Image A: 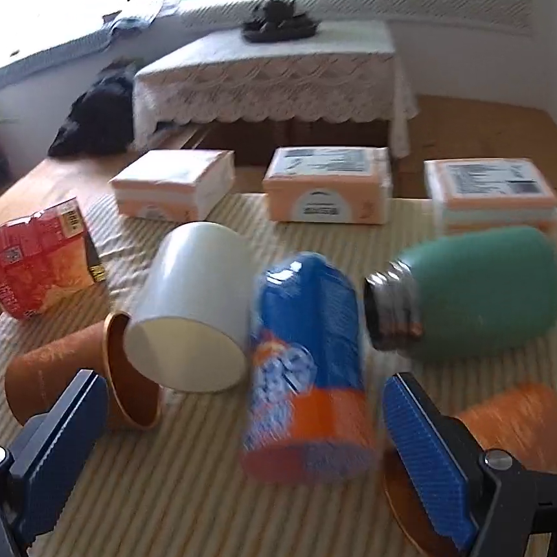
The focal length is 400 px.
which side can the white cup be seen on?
Left

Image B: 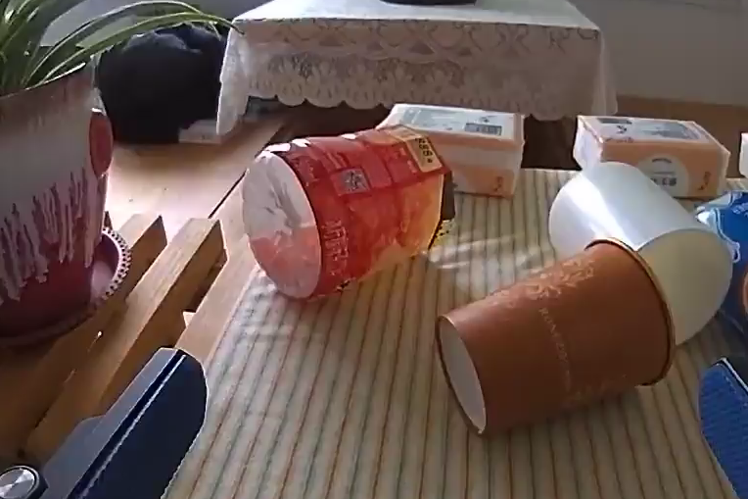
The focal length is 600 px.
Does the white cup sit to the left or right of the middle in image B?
Right

